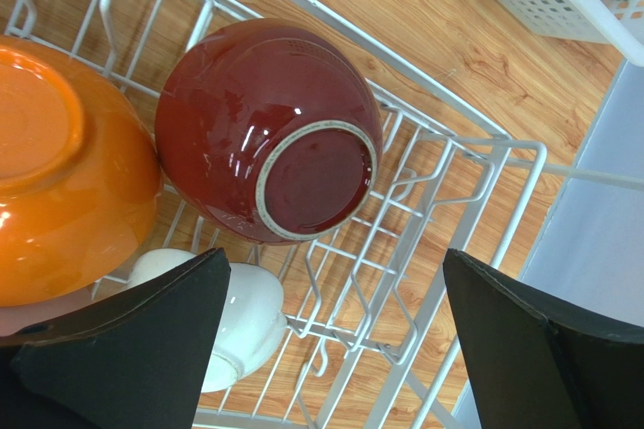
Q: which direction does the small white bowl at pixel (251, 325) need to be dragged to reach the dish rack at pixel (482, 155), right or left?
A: Right
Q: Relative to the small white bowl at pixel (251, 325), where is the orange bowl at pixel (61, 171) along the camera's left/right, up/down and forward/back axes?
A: Left 0.057 m / up 0.072 m / back 0.056 m
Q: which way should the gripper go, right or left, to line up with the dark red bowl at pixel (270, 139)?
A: Left
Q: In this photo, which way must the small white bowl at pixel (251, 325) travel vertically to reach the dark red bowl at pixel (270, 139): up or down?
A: Up
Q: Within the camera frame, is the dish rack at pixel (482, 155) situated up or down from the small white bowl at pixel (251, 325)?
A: Up
